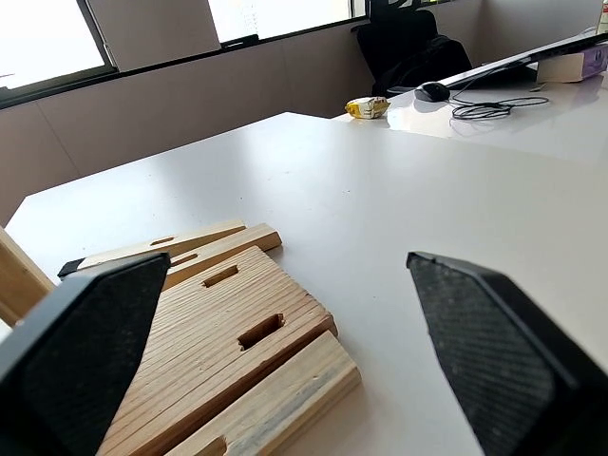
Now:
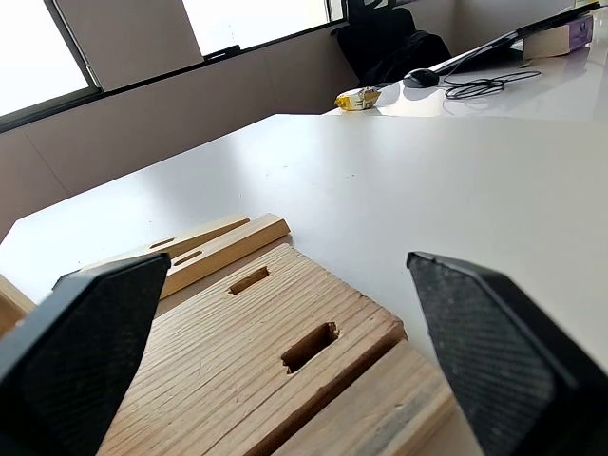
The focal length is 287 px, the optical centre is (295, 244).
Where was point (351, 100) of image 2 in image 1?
[360, 108]
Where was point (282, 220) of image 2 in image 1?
[275, 233]
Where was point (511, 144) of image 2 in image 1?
[503, 177]
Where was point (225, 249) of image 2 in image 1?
[220, 255]
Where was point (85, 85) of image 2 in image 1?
[101, 63]
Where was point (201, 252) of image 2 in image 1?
[198, 255]
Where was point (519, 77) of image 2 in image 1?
[527, 103]
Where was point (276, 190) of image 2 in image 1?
[276, 197]
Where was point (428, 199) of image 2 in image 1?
[415, 225]
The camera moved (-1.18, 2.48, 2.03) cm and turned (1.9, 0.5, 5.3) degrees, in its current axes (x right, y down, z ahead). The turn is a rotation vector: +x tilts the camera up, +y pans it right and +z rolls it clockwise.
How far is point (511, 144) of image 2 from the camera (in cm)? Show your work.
Same point in image 1: (503, 177)
Lens distortion: small
Without the rotation = (503, 177) rotated by (-1.9, -0.5, -5.3) degrees = (491, 169)
Parallax in y = 169 - 144 = 25 px
Pixels from centre = 169 - 244 = -75 px
Depth = (focal length * move down - pixels from centre * move ahead) / parallax = (287 * 2.48 - (-75) * 2.03) / 25 = (711.76 - (-152.25)) / 25 = 864.01 / 25 = 34.6 cm
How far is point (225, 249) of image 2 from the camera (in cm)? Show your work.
Same point in image 1: (220, 255)
Lens distortion: small
Without the rotation = (220, 255) rotated by (-1.9, -0.5, -5.3) degrees = (219, 272)
Parallax in y = 272 - 249 = 23 px
Pixels from centre = 272 - 244 = 28 px
Depth = (focal length * move down - pixels from centre * move ahead) / parallax = (287 * 2.48 - 28 * 2.03) / 23 = (711.76 - 56.84) / 23 = 654.92 / 23 = 28.5 cm
